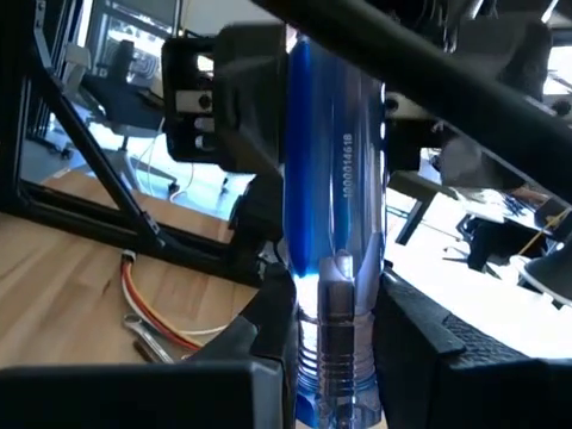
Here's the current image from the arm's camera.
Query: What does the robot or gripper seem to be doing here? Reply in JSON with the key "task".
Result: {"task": "gripping a shiny blue translucent object"}
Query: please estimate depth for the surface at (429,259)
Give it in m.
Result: 1.199 metres
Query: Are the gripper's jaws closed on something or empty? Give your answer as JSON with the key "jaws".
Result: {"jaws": "closed on an object"}
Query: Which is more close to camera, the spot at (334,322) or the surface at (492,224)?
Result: The spot at (334,322)
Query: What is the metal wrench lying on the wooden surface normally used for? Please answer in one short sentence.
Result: It is used for tightening and loosening nuts and bolts.
